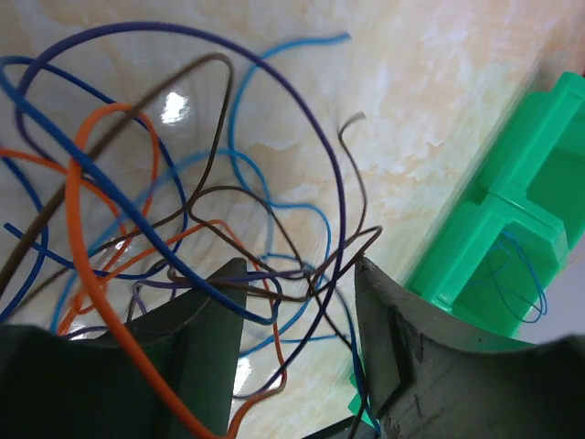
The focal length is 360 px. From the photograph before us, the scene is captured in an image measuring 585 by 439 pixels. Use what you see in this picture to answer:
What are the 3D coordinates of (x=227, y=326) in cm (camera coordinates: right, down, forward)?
(-2.1, 3.1, 10.6)

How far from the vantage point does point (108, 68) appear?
0.356ft

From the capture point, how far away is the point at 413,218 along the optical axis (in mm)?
297

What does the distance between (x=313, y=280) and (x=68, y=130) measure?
0.166m

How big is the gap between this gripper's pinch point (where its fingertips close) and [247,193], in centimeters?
4.4

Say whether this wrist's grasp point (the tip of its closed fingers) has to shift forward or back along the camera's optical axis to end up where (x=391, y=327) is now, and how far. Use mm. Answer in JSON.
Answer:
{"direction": "back", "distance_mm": 66}

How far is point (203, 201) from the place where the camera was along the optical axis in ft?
0.505

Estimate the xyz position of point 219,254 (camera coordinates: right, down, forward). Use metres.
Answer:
(-0.038, 0.017, 0.174)

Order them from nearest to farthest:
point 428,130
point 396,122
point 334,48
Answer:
point 334,48 → point 396,122 → point 428,130

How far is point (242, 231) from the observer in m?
0.177

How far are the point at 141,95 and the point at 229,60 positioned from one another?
0.035 metres

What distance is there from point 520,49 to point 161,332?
33.5 cm

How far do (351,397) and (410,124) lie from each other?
0.319 m

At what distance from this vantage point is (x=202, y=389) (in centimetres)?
8.1

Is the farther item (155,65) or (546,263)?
(546,263)

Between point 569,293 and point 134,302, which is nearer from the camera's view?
point 134,302

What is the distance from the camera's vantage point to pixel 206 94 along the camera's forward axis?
13.3 centimetres

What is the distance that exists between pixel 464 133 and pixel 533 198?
0.740ft

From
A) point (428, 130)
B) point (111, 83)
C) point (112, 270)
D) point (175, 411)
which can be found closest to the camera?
point (175, 411)

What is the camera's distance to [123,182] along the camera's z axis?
12.8 cm

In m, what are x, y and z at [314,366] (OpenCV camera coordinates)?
(0.015, 0.125, 0.305)

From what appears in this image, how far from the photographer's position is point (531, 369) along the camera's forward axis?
38 millimetres

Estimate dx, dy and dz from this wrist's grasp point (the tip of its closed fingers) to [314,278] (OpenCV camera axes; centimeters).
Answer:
(1.1, 1.9, 8.3)

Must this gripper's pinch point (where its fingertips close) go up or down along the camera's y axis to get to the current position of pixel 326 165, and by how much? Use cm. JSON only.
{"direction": "up", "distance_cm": 4.9}

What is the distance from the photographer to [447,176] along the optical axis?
303 mm

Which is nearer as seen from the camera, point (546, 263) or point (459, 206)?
point (459, 206)

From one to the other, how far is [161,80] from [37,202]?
56 millimetres
